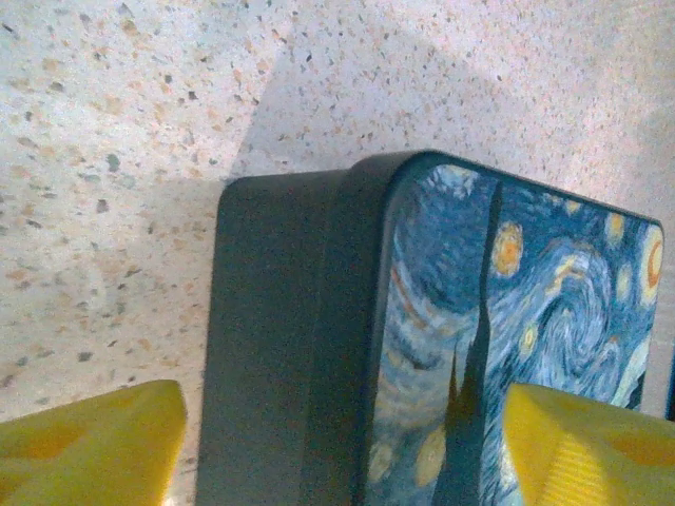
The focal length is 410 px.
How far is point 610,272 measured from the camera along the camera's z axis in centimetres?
13.6

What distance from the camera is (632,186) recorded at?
0.37 m

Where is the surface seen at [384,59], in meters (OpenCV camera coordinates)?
(0.019, -0.078, 0.164)

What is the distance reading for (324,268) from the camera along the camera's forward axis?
0.08 metres

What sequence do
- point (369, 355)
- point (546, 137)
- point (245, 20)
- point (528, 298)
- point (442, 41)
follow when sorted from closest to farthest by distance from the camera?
point (369, 355) → point (528, 298) → point (245, 20) → point (442, 41) → point (546, 137)

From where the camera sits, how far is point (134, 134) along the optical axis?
111 mm

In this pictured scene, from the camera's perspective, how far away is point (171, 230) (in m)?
0.12

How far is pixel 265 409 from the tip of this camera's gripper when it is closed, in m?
0.02

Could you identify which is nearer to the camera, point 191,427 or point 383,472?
point 383,472

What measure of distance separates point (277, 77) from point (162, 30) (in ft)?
0.12

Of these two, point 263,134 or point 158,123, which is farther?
point 263,134

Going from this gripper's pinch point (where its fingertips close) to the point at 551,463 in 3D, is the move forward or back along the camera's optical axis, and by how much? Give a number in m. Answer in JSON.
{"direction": "back", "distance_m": 0.019}

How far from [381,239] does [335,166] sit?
3.57 inches

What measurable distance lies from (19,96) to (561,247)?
14.0 cm

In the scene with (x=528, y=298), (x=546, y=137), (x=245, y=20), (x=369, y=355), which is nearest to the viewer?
(x=369, y=355)

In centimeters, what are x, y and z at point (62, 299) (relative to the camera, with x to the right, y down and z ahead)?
(-7.0, 1.2, 10.4)

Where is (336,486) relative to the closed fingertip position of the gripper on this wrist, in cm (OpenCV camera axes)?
(-0.1, 0.8, -1.9)

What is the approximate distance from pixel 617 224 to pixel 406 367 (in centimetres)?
10.6

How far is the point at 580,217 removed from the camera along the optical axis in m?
0.12

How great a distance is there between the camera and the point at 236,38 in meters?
0.13

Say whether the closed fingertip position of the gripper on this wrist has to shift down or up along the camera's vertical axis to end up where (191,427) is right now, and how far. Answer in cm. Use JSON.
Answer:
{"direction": "down", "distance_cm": 2.1}

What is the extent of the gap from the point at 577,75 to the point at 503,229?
25.3cm

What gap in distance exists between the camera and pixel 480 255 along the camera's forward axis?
86mm

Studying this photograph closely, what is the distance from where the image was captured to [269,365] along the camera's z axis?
0.10 meters

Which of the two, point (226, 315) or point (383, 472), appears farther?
point (226, 315)

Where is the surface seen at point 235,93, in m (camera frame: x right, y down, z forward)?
(-0.032, -0.050, 0.127)

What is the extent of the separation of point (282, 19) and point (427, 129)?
8.1 cm
